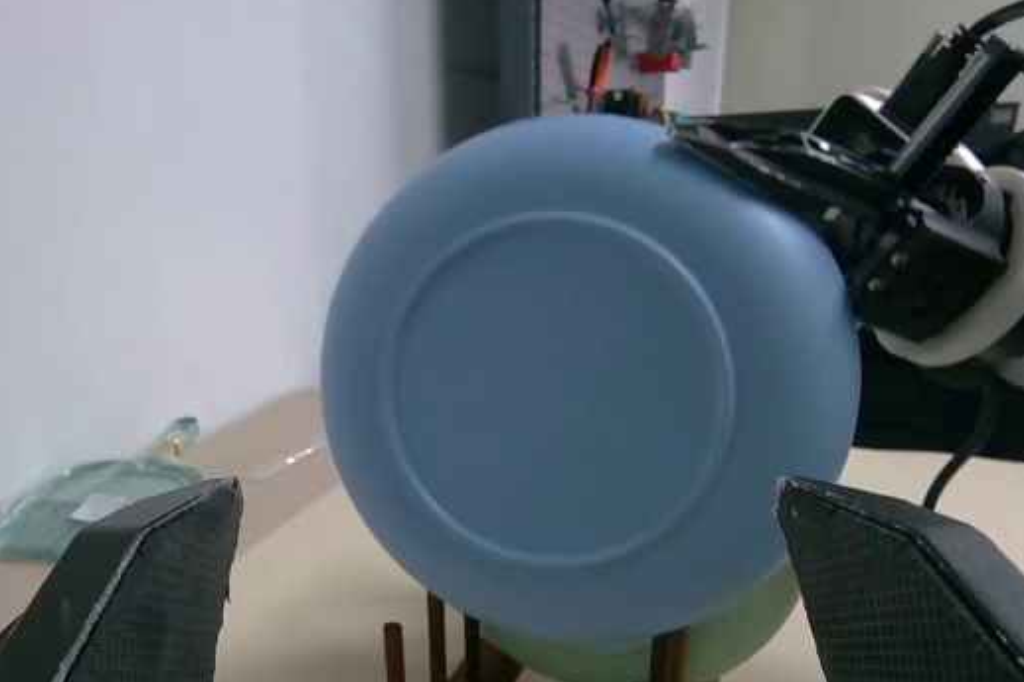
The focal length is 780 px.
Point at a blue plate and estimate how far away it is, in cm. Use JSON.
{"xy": [588, 344], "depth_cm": 23.0}
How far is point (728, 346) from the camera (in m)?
0.22
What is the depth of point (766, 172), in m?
0.23
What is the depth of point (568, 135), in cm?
23.5
